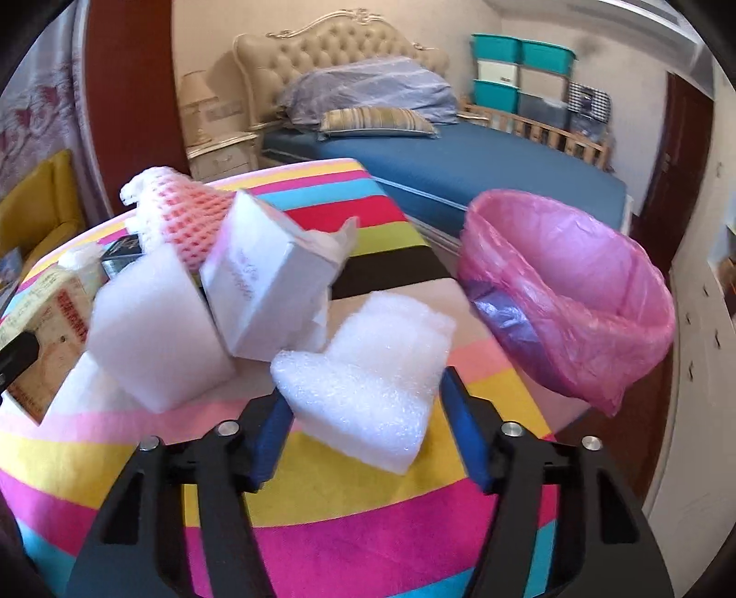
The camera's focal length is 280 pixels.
Prompt: Give the depth of the point at [255, 388] relative to the camera. (Unit: inches)
Response: 5.5

Prompt: Depth to the point at [441, 112], please. (Unit: inches)
Response: 65.3

Prompt: Which one is more distant from the lens: the point at [226, 243] or the point at [373, 98]?
Response: point at [373, 98]

Prompt: What's the range from the camera to the point at [354, 373]? (Unit: inches)
Response: 4.0

Prompt: How far does the point at [455, 184] lie from the point of view of this shot? (Unit: inches)
Response: 29.0

Prompt: Determine the distance from the point at [455, 184] to the point at [354, 373]. (Unit: inches)
Response: 30.5

Prompt: Distance of the point at [353, 365] from the lens? (Unit: inches)
Response: 4.3

Prompt: Let me check the distance from the point at [226, 243] to the point at [373, 98]. (Unit: inches)
Response: 68.1

